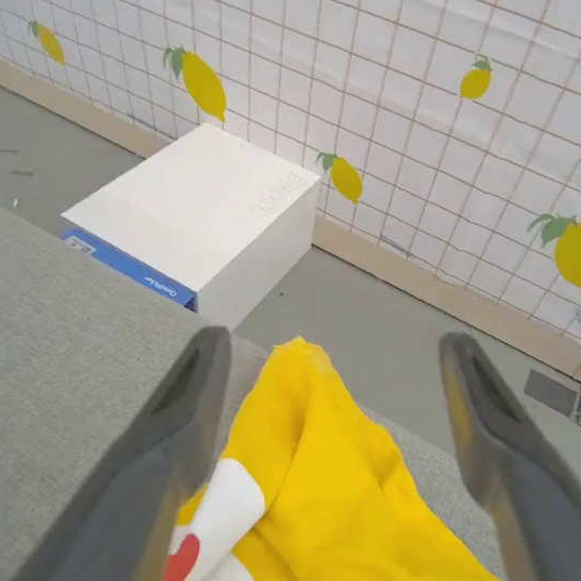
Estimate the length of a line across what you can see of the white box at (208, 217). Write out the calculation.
Actual span: about 27.4 cm
Edge pixels: (126, 172), (293, 264)
Apparent span = sqrt((293 - 126)^2 + (264 - 172)^2) = 191 px
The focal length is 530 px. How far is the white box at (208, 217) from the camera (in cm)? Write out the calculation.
Depth = focal length * actual span / apparent span = 530 * 27.4 / 191 = 76.0 cm
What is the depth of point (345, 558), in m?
0.23
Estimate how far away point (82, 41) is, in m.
0.87
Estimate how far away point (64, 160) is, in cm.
96.6
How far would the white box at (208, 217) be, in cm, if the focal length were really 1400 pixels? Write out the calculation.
Depth = focal length * actual span / apparent span = 1400 * 27.4 / 191 = 200.8 cm
